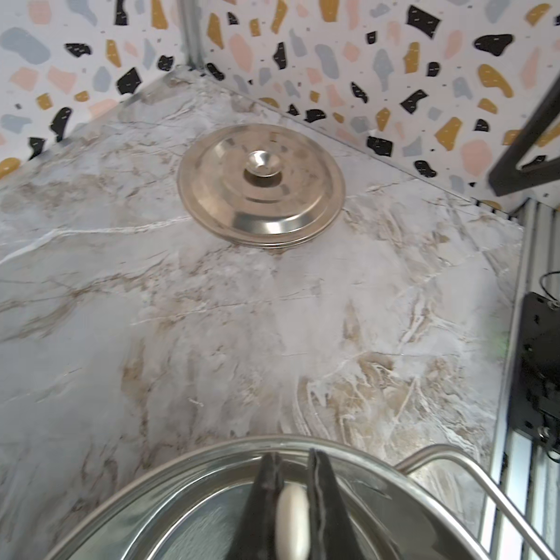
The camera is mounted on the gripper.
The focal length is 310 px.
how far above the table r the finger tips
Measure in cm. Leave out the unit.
24.5
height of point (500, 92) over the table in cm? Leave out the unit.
12.5
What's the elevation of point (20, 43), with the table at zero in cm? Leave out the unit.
10.4
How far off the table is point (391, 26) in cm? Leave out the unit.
14.9
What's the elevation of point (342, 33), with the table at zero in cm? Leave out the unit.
11.8
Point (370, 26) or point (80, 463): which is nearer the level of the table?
point (80, 463)
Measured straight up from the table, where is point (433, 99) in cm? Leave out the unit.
8.4
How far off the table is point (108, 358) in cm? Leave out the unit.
0.0
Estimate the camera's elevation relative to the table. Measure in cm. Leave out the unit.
35.1
